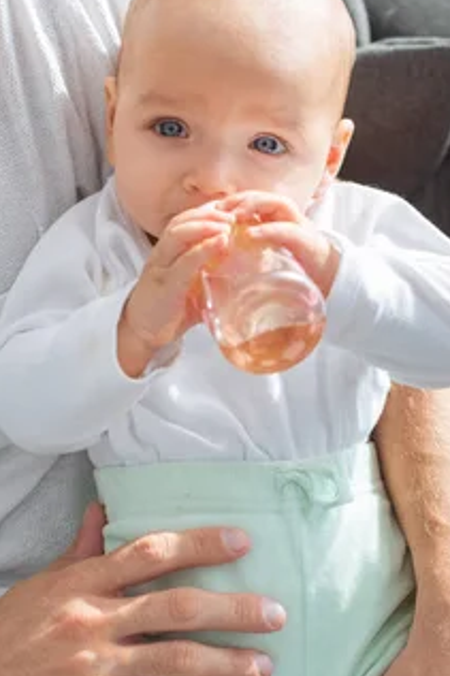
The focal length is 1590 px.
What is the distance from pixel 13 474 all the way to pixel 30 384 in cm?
18

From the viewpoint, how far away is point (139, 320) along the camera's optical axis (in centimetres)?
105

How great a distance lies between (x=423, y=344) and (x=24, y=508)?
389mm

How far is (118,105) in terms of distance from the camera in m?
1.18

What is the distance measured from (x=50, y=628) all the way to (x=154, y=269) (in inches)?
12.9

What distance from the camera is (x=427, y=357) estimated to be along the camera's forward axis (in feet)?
3.63

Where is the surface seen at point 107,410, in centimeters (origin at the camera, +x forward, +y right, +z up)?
(111, -8, -5)

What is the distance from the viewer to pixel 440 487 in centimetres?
127

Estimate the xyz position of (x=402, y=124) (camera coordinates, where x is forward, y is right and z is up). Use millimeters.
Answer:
(1495, 166, 199)

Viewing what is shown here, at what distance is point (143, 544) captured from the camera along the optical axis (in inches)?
46.3

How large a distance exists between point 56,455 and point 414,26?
59 cm

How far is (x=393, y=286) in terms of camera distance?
109 cm

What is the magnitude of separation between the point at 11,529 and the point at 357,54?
54cm

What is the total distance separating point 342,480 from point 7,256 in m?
0.31

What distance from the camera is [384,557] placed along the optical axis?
4.03 feet

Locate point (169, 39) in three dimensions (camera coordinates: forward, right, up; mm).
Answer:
(1136, -39, 210)

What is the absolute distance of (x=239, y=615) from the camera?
45.2 inches

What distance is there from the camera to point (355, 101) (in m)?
1.48
